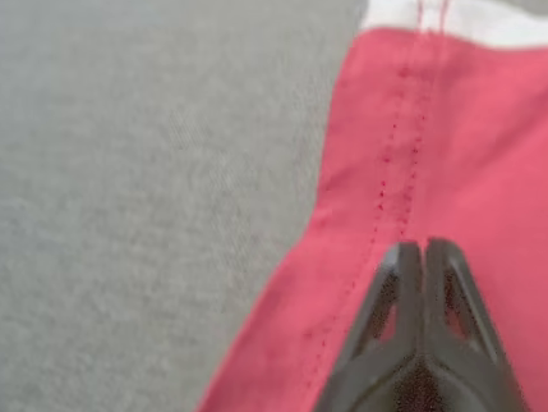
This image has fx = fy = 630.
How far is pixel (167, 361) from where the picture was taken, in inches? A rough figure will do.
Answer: 5in.
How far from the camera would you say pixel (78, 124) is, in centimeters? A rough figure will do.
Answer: 20cm.
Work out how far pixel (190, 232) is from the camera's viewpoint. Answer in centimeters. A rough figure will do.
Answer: 15cm.
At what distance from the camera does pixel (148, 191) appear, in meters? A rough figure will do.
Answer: 0.17m.
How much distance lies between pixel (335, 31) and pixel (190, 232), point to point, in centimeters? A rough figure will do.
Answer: 8cm.
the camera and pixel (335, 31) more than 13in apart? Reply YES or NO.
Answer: NO.
